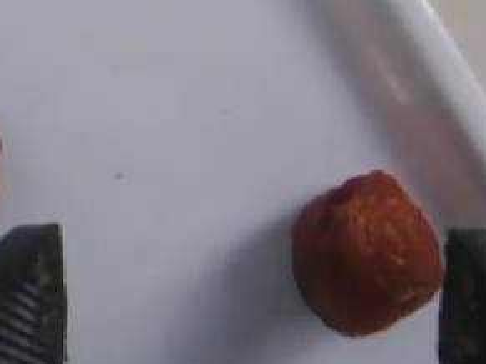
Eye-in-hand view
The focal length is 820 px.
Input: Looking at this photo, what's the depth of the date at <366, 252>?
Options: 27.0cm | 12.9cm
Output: 12.9cm
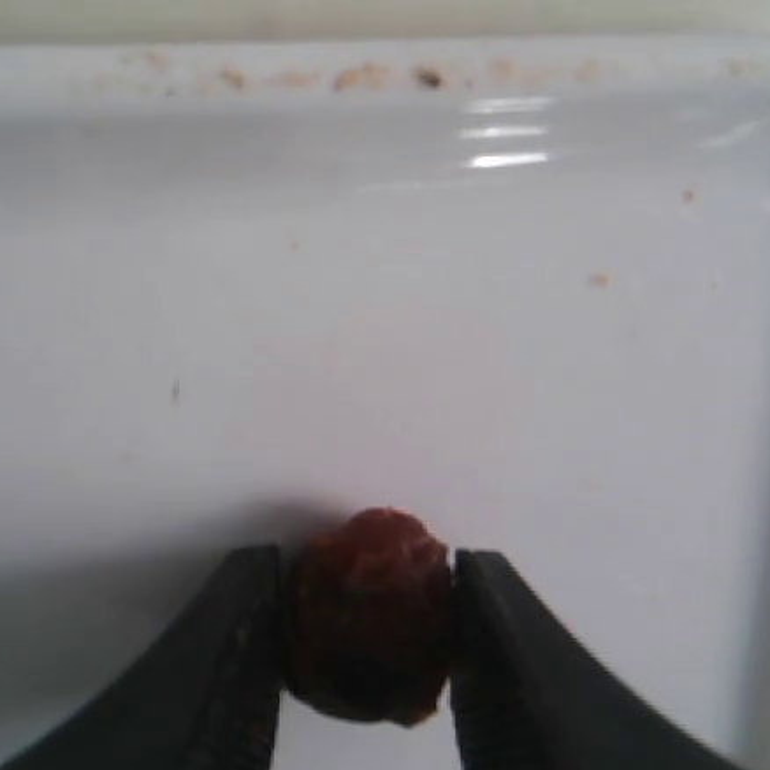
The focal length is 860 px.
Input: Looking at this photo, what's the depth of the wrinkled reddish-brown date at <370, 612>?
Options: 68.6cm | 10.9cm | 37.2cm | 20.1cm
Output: 10.9cm
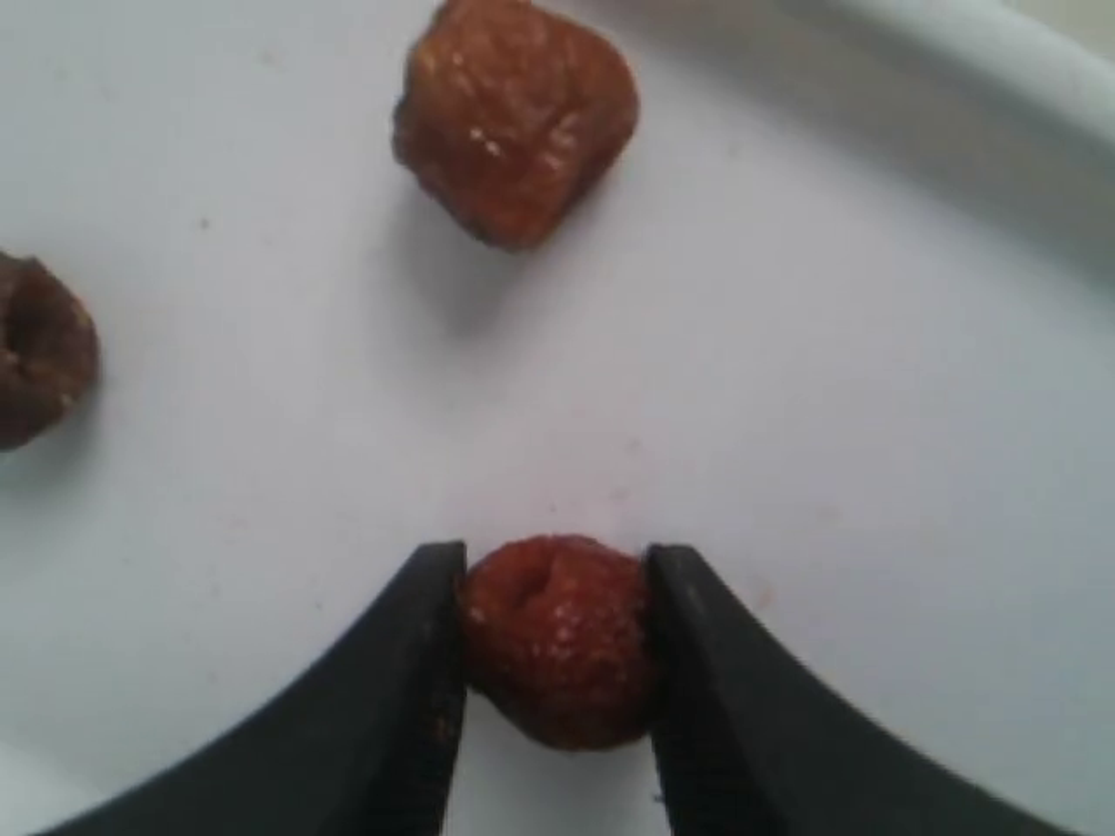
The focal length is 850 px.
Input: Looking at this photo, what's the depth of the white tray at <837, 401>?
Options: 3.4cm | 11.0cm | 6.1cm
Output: 11.0cm
